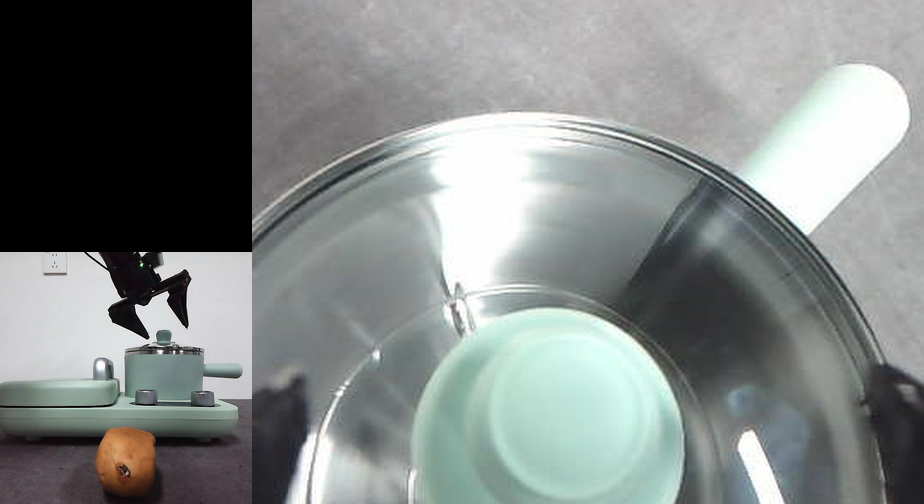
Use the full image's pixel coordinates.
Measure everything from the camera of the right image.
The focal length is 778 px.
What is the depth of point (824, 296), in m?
0.178
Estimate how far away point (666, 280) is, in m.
0.186
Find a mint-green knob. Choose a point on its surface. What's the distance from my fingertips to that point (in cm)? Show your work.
Where the fingertips would meet: at (596, 392), depth ≈ 12.3 cm
Mint-green knob: at (548, 445), depth ≈ 11.9 cm
Ahead = object depth − fingertip depth = 11.9 − 12.3 = -0.4 cm
Right of the fingertips ≈ -0.7 cm
Down from the fingertips ≈ 0.7 cm
Straight-line distance = √(ahead² + right² + down²) = √((-0.4)² + (-0.7)² + 0.7²) = 1.1 cm
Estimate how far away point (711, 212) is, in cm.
18.5
